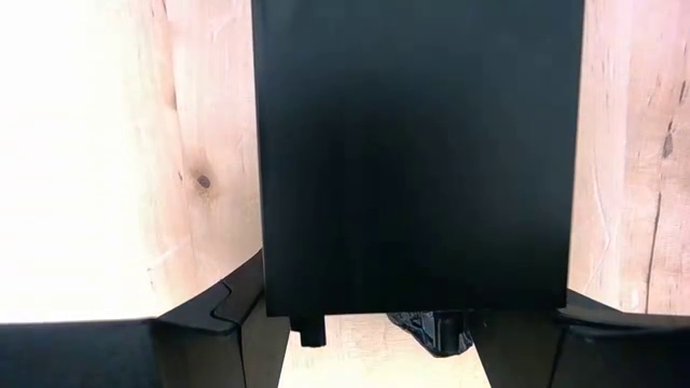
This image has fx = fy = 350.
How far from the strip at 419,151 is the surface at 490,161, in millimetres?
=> 13 mm.
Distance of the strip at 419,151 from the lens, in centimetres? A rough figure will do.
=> 6 cm.
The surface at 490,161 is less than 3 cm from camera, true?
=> No.
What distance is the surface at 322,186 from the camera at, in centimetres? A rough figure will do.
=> 6 cm.
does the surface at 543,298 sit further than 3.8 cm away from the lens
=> Yes.
